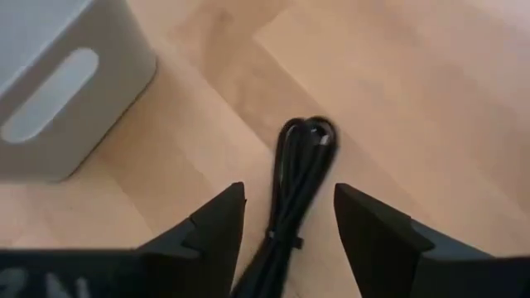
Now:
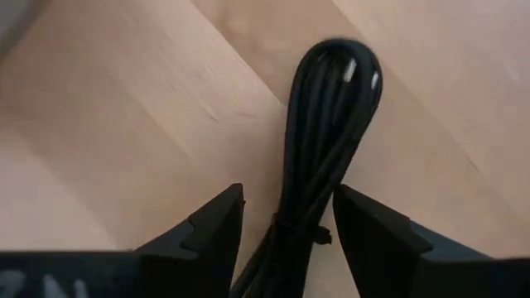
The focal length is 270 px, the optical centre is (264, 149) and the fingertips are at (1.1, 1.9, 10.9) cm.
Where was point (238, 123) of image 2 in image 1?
[247, 169]
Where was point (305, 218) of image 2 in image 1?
[284, 226]
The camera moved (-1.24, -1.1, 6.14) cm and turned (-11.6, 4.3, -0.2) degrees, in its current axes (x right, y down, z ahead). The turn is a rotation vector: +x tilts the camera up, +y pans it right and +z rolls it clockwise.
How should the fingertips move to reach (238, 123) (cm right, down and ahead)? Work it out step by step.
In image 1: (247, 169)
Lens distortion: small, but the parallax is too slight for a reliable depth
Depth ≈ 11.3 cm
Right of the camera = (x - centre x) · depth / focal length = (238 - 264) · 11.3 / 270 = -1.1 cm
Down from the camera = (y - centre y) · depth / focal length = (123 - 149) · 11.3 / 270 = -1.1 cm
Offset = (right, down, depth) - fingertips = (-1.1, -1.1, 11.3) - (1.1, 1.9, 10.9) = (-2.2, -3.0, 0.4) cm
Between the fingers? no
